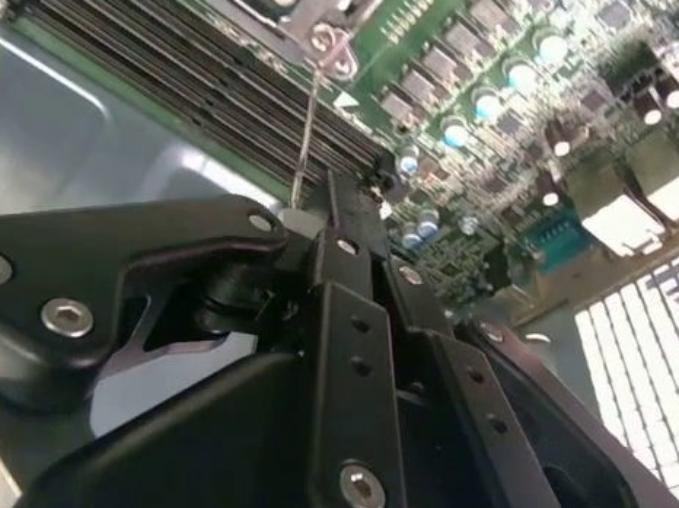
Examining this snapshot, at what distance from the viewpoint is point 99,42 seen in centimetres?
19.5

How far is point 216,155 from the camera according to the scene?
0.741ft

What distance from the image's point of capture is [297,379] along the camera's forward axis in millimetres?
86

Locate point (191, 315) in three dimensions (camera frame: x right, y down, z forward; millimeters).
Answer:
(-28, 12, 109)

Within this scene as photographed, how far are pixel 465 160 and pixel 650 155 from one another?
0.061m

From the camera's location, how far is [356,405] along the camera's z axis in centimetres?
7.7

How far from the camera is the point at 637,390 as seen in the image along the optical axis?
18.3 centimetres

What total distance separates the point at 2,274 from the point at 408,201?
182 mm

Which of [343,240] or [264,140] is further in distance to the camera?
[264,140]

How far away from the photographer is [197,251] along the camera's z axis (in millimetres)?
98

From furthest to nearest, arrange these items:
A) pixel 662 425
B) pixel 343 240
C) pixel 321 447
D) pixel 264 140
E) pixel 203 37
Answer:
pixel 264 140, pixel 203 37, pixel 662 425, pixel 343 240, pixel 321 447

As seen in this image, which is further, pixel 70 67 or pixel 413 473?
pixel 70 67

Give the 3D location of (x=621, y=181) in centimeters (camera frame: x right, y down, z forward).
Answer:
(9.4, -2.4, 19.7)

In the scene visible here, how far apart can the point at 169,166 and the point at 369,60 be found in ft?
0.274

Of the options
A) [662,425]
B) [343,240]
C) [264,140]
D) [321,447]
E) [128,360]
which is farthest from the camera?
[264,140]

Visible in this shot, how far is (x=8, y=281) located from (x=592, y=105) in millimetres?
191

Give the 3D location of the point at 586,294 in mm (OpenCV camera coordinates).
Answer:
(90, 15, 218)

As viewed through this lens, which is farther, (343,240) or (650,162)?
(650,162)

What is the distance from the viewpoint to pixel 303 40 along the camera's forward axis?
0.186 m

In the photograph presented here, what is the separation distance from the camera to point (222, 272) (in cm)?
10.7

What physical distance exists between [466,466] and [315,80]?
152 millimetres

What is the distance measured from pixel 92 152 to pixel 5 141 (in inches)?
1.11

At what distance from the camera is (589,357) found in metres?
0.204
